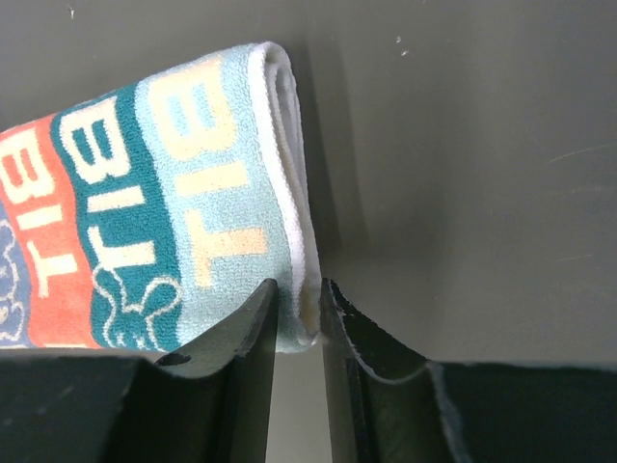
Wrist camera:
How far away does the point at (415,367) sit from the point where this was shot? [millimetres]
Roughly 67 millimetres.
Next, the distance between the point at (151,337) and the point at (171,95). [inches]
It's about 4.3 inches.
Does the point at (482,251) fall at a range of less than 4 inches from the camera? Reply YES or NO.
NO
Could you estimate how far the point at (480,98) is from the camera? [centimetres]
About 13.0 centimetres from the camera.
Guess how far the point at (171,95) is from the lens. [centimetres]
Somewhere near 15.2 centimetres.
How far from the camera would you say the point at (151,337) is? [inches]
About 7.0 inches.
